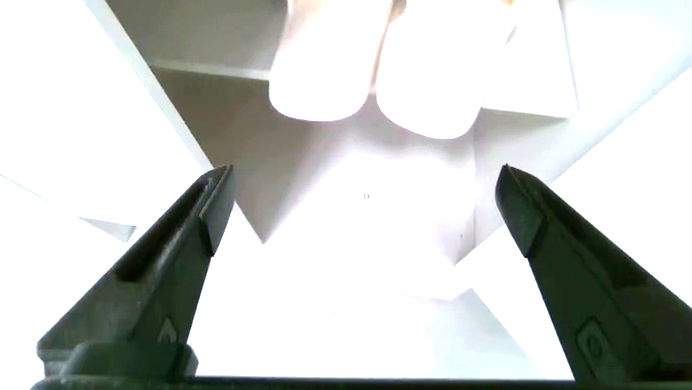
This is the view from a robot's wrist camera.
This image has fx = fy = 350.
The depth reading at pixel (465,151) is 43.3 cm.
